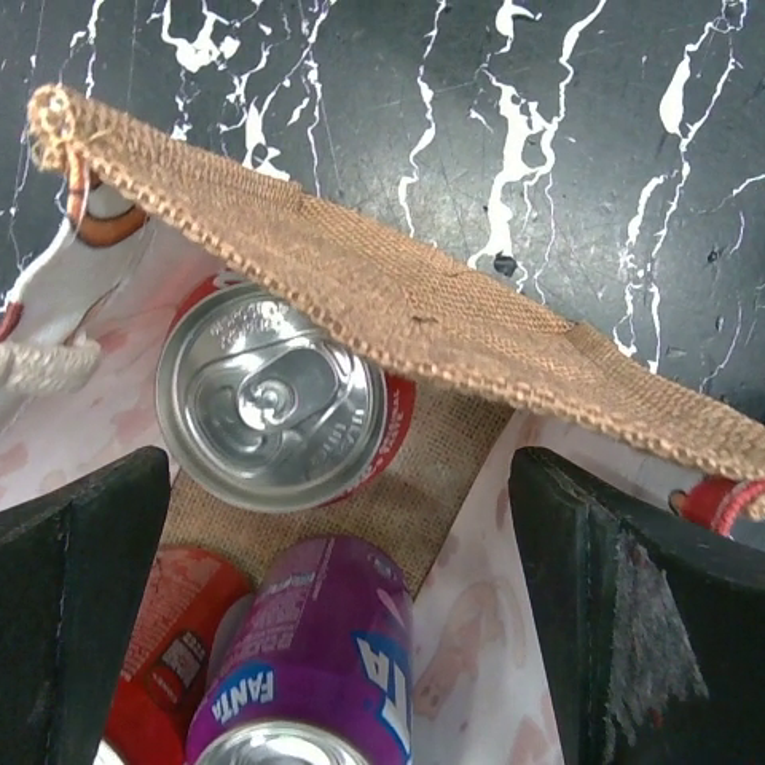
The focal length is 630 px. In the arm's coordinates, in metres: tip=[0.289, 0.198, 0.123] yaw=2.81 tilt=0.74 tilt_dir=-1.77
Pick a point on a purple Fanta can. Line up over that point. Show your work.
Purple Fanta can: pixel (309, 670)
Where the gripper would land: (340, 459)
Error right in the image ≈ -0.010 m
Error up in the image ≈ -0.062 m
Image right, in the arm's axes = (cos(yaw), sin(yaw)) = (cos(2.81), sin(2.81)) = (-0.946, 0.326)
Image up, in the arm's axes = (-sin(yaw), cos(yaw)) = (-0.326, -0.946)
Move = error right × image right + error up × image up = -0.010 × (-0.946, 0.326) + (-0.062) × (-0.326, -0.946) = (0.030, 0.055) m
New position = tip + move = (0.289, 0.198) + (0.030, 0.055) = (0.319, 0.253) m
Distance to move = √(0.030² + 0.055²) = 0.063 m
Lined up before the move (within 0.02 m)? 0.063 ≥ 0.02, so no
